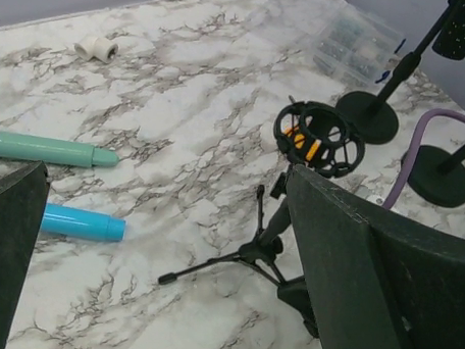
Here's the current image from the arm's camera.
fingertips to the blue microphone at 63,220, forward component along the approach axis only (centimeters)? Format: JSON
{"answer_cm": 13.6}
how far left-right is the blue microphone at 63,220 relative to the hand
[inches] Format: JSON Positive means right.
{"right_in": -5.4}
